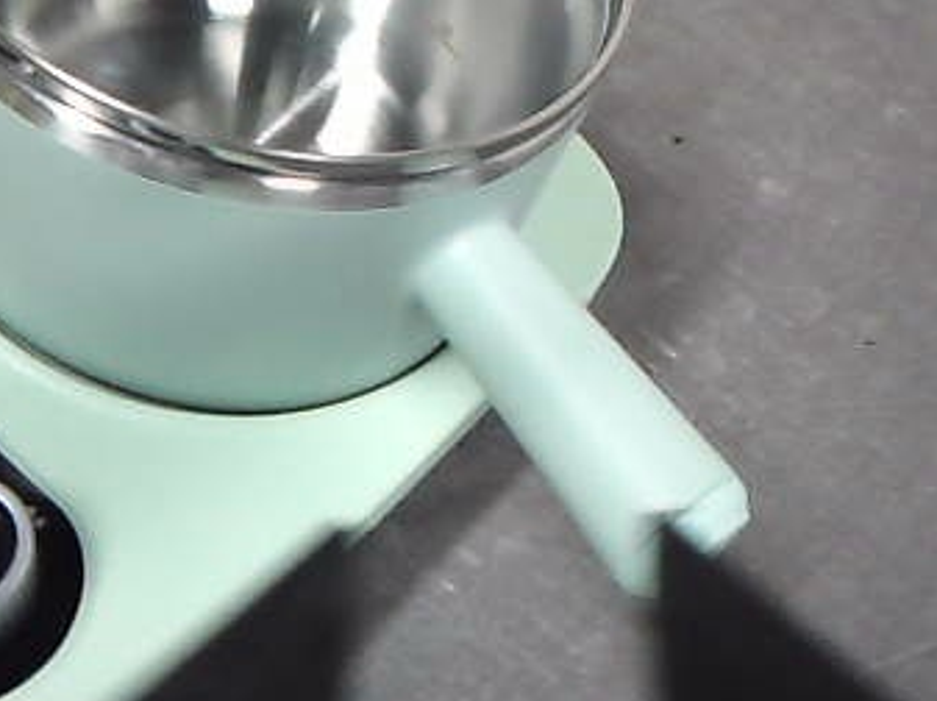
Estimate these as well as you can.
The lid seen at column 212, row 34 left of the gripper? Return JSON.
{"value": true}
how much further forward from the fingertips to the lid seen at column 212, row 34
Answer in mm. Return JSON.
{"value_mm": 188}
